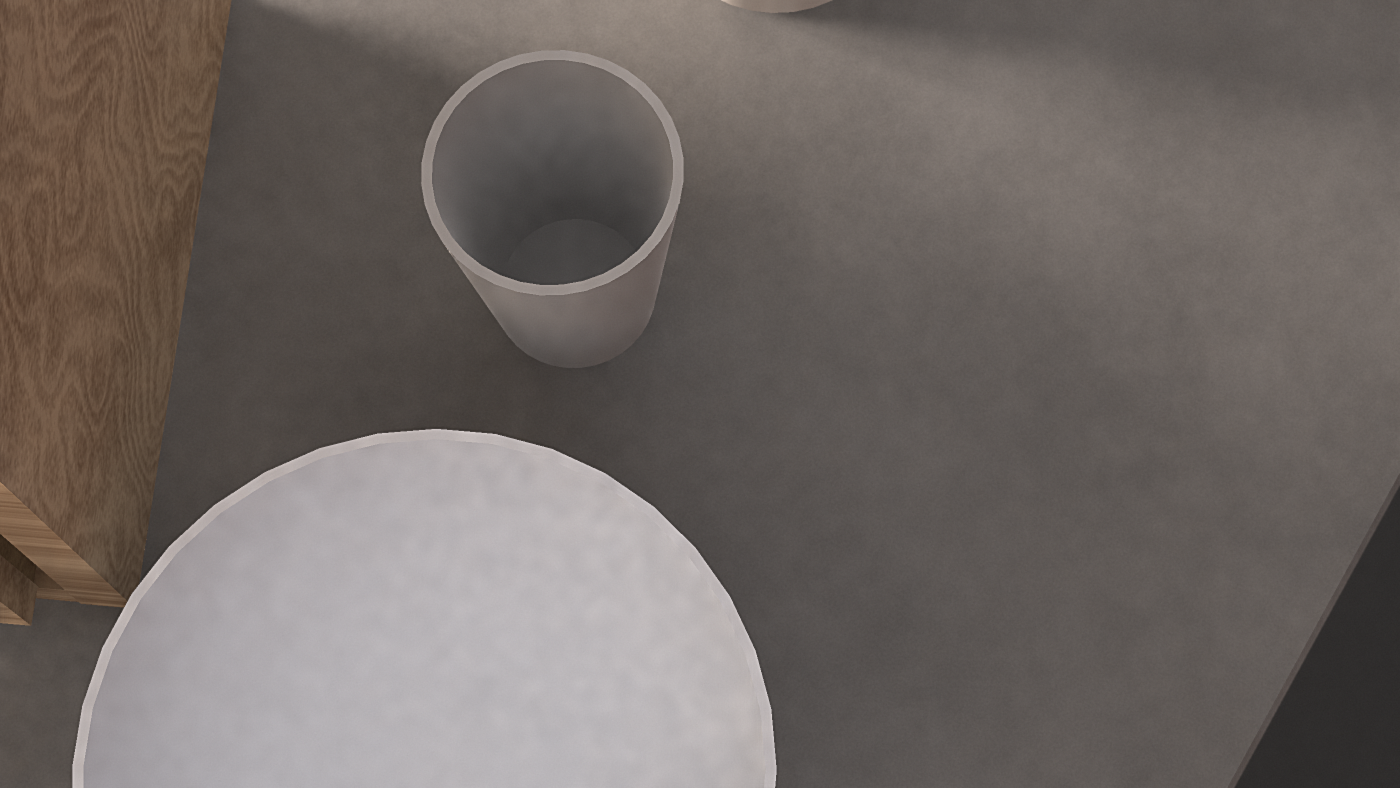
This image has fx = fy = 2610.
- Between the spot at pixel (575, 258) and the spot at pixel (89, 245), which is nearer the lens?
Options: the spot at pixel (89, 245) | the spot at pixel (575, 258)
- the spot at pixel (89, 245)
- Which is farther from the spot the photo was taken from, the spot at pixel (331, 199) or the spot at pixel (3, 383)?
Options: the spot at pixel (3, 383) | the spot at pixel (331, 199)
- the spot at pixel (331, 199)
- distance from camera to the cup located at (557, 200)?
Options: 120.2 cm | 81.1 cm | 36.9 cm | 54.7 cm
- 81.1 cm
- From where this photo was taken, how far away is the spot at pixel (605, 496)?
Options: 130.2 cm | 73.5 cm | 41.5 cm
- 73.5 cm
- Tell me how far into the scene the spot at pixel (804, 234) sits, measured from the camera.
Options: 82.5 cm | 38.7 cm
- 82.5 cm
